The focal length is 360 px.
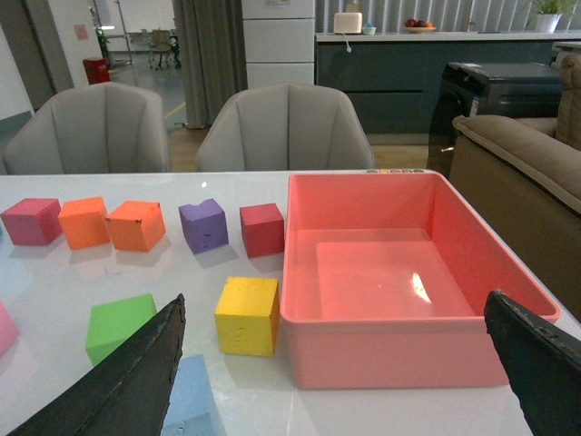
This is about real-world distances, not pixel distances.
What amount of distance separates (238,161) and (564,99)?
126.2 cm

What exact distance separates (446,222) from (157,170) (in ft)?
2.47

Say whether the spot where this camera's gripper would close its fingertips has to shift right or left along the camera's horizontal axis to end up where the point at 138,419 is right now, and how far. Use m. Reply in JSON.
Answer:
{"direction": "left", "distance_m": 0.040}

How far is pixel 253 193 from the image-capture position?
30.38 inches

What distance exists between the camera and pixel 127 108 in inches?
40.45

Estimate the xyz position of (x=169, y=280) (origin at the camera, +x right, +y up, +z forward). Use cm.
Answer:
(-17.8, -8.5, 52.8)

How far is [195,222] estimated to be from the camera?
0.55 metres

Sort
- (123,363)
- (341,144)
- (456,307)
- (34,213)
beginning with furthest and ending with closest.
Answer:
1. (341,144)
2. (34,213)
3. (456,307)
4. (123,363)

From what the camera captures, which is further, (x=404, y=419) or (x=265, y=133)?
(x=265, y=133)

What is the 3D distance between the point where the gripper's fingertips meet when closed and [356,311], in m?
0.38

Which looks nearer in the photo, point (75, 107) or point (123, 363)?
point (123, 363)

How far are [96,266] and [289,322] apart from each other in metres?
0.39

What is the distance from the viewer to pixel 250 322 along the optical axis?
376 millimetres

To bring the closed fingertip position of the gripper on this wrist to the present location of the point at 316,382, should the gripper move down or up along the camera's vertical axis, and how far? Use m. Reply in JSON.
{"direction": "down", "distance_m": 0.137}

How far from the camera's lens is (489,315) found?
0.10m

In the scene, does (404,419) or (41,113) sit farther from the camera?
(41,113)

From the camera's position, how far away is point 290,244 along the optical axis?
42.4cm

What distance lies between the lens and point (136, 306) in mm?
384

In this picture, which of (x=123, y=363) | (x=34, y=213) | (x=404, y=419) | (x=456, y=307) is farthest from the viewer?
(x=34, y=213)

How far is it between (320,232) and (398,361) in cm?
30.8

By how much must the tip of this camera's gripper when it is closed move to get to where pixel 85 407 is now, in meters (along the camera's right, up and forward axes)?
(-0.044, -0.010, -0.037)

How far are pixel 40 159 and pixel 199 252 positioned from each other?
2.677ft

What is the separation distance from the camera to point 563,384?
0.241ft

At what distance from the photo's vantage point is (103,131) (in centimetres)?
108.0

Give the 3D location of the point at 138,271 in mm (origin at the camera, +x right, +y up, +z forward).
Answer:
(-233, -74, 549)

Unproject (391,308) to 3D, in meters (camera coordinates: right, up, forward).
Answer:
(0.129, -0.111, 0.464)

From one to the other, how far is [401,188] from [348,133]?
43.6 cm
